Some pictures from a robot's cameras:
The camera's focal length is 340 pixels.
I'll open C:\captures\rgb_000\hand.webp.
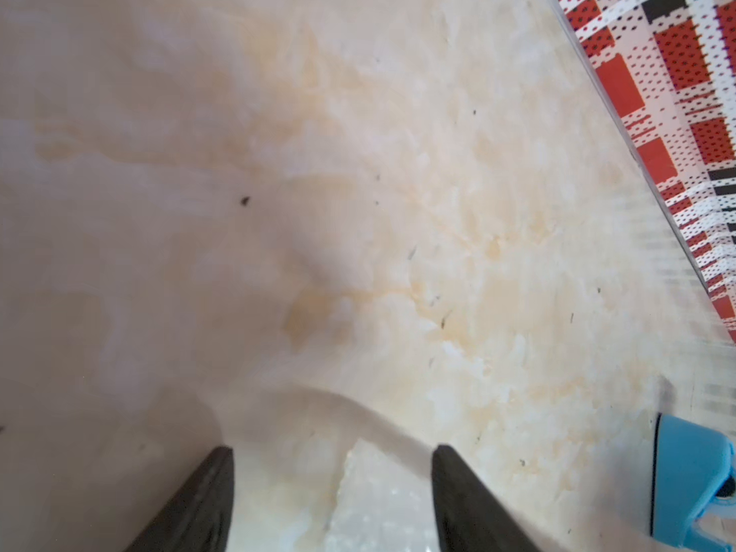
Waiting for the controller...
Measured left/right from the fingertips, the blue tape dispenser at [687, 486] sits 0.30 meters to the right.
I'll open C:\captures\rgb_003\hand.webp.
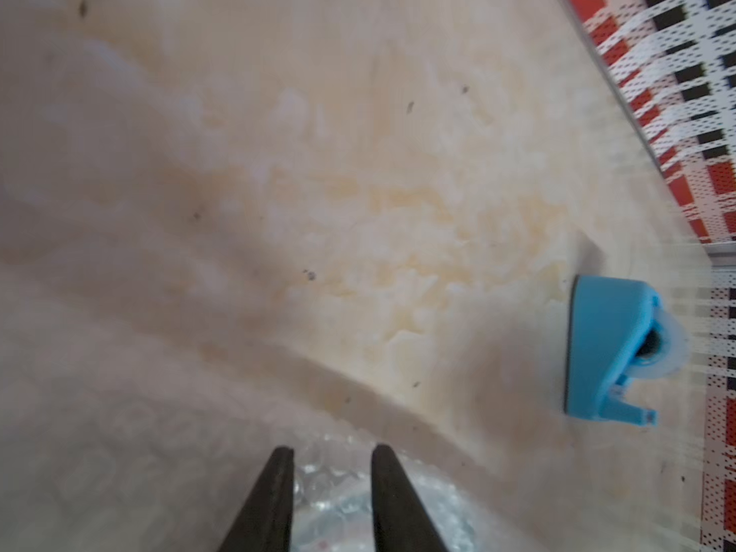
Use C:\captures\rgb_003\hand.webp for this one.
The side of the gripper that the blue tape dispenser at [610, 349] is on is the right.
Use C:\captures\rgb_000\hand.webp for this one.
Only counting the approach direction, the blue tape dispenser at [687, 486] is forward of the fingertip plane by 0.11 meters.
